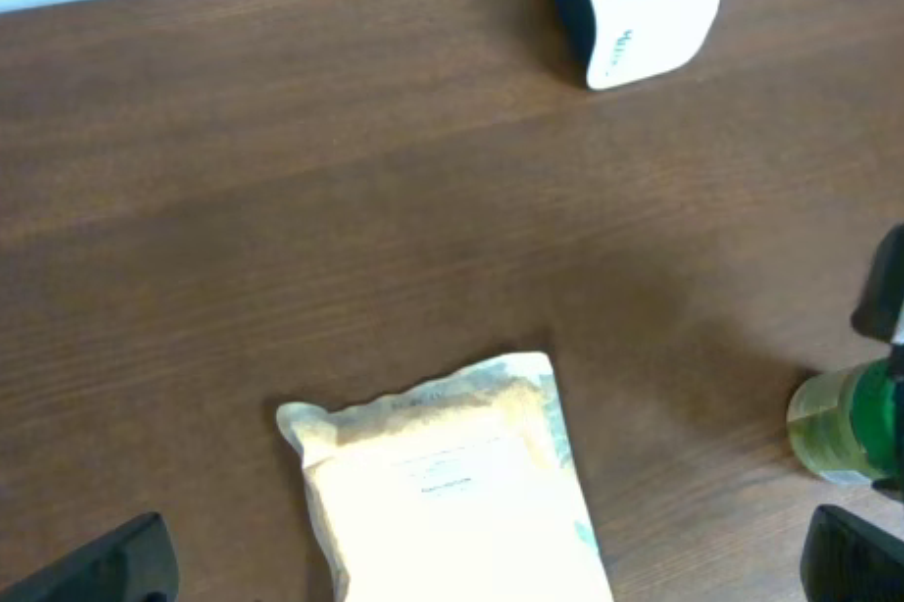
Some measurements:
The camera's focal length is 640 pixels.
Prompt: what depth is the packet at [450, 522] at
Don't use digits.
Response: thirteen inches

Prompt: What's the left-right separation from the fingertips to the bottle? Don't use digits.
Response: seven inches right

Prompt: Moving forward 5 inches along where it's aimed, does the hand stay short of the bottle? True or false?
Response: true

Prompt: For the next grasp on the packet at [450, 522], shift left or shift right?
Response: left

